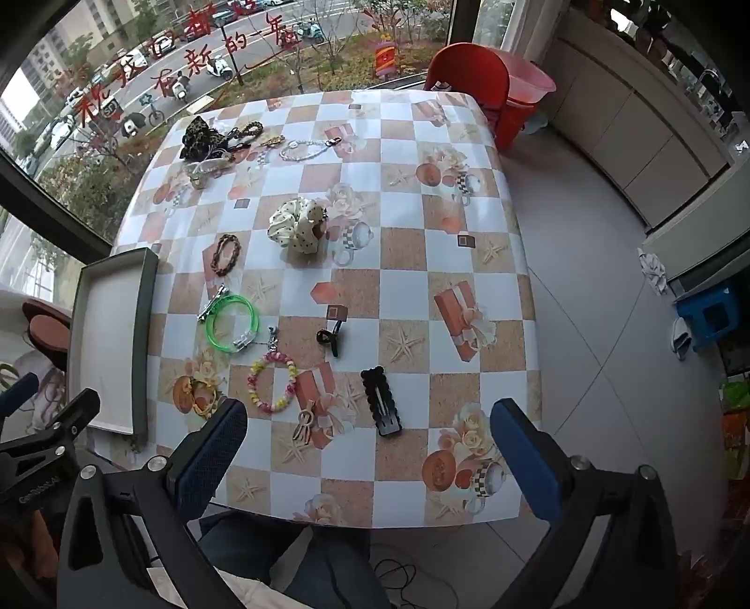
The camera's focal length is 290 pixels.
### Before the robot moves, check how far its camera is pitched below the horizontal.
72 deg

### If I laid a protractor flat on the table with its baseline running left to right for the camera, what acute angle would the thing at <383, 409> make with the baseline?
72 deg

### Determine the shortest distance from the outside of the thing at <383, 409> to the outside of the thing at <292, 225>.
6.5 inches

